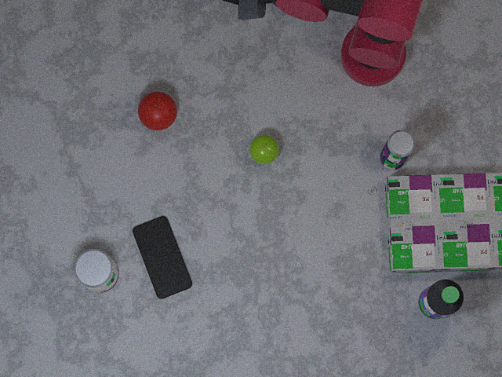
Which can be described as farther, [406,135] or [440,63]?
[440,63]

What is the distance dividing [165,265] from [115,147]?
0.861 feet

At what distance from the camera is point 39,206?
2299 mm

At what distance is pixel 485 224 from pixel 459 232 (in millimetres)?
55

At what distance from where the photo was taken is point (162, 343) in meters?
2.252

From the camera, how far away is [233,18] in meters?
2.372

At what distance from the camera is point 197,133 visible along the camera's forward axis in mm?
2328

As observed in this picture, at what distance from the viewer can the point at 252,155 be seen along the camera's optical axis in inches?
89.91

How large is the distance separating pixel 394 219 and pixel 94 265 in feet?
1.928

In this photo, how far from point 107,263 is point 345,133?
0.552m

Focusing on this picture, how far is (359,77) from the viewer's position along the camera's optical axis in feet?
7.596

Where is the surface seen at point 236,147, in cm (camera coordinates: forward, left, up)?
(232.3, 2.9, 8.3)

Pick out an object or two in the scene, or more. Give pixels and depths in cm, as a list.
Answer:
- can (96,270): 216.7 cm
- bottle (441,299): 211.7 cm

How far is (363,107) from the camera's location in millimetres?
2339

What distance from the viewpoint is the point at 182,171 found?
2.314m

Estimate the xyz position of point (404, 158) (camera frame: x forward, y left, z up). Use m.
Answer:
(2.203, -0.295, 0.058)
